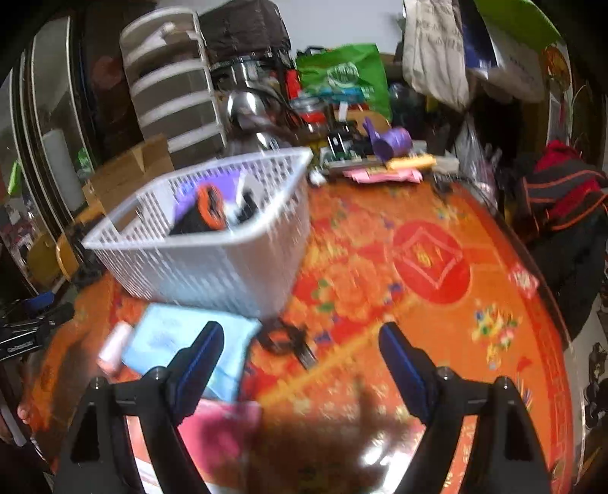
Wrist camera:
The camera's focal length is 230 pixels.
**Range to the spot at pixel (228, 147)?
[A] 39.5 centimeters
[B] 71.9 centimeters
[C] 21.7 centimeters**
[A]

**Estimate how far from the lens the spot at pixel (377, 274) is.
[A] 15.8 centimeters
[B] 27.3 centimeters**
[B]

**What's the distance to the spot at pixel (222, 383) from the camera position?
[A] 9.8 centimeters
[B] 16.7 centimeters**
[B]

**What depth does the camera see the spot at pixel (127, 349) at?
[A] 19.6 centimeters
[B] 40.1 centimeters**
[A]

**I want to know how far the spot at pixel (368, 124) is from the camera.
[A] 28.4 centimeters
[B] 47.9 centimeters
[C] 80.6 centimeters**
[B]

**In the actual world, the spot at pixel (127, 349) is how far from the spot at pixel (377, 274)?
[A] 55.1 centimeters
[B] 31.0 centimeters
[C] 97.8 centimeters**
[B]

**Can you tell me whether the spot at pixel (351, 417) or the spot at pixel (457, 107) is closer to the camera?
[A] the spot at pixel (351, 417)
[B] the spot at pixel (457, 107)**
[A]

